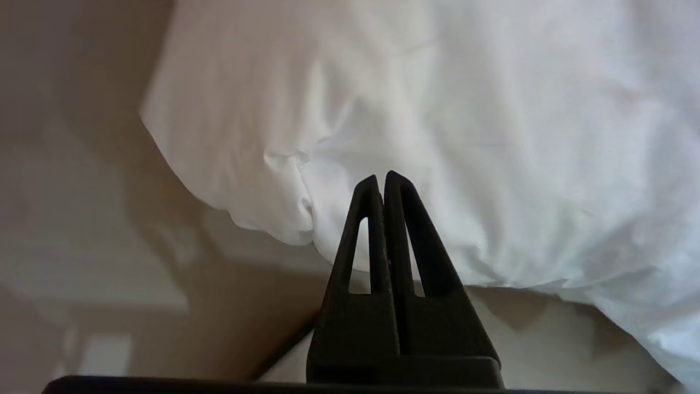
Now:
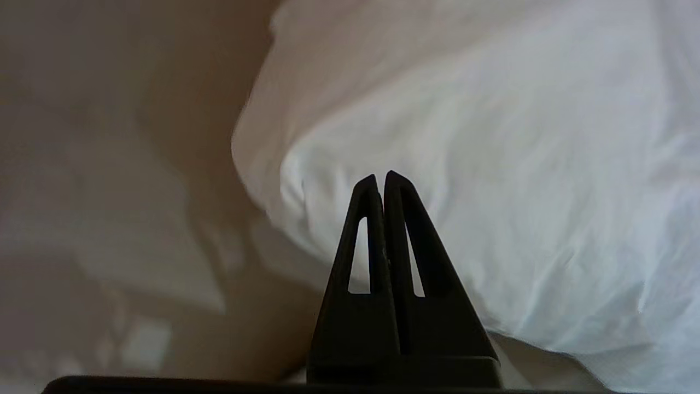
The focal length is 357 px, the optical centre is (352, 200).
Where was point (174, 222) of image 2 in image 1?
[113, 224]
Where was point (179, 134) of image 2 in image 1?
[100, 125]
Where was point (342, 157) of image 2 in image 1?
[253, 122]
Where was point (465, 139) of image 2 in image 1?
[403, 80]
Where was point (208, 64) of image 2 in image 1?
[120, 40]
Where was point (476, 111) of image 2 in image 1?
[411, 44]
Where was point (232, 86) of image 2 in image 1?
[153, 63]
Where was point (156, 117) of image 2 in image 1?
[67, 109]
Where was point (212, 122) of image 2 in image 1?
[137, 106]
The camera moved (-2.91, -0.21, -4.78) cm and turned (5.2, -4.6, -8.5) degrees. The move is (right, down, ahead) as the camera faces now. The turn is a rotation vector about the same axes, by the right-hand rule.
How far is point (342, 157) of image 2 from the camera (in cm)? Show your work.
Match in image 1: (253, 122)
Lens distortion: small
With the camera's turn undone = (253, 122) rotated by (-5.2, 4.6, 8.5) degrees = (294, 145)
Shift in x = 294 − 342 = -48 px
Pixels from centre = 294 − 352 = -58 px
Depth = (focal length × move right − pixels from centre × move ahead) ÷ shift = (357 × (-2.91) − (-58) × (-4.78)) ÷ (-48) = (-1038.87 − 277.24) ÷ (-48) = -1316.11 ÷ (-48) = 27.4 cm
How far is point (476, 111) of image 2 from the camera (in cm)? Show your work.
Match in image 1: (411, 44)
Lens distortion: small
With the camera's turn undone = (411, 44) rotated by (-5.2, 4.6, 8.5) degrees = (458, 91)
Shift in y = 91 − 111 = -20 px
Pixels from centre = 91 − 200 = -109 px
Depth = (focal length × move down − pixels from centre × move ahead) ÷ shift = (357 × (-0.21) − (-109) × (-4.78)) ÷ (-20) = (-74.97 − 521.02) ÷ (-20) = -595.99 ÷ (-20) = 29.8 cm
